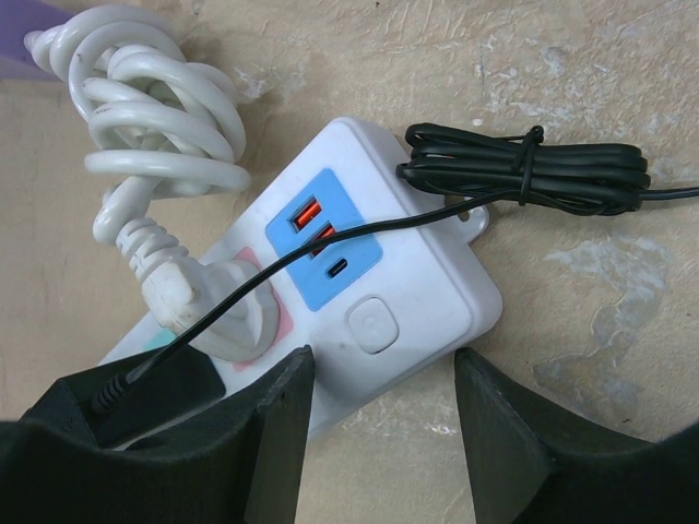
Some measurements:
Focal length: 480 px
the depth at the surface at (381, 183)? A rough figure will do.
136 millimeters
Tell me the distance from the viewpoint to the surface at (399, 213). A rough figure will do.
134 millimeters
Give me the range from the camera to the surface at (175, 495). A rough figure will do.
53 millimeters
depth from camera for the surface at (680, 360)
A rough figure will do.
124 millimeters
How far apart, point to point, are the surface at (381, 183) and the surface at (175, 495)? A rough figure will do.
101 millimeters
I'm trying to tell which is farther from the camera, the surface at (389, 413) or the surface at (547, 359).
The surface at (389, 413)
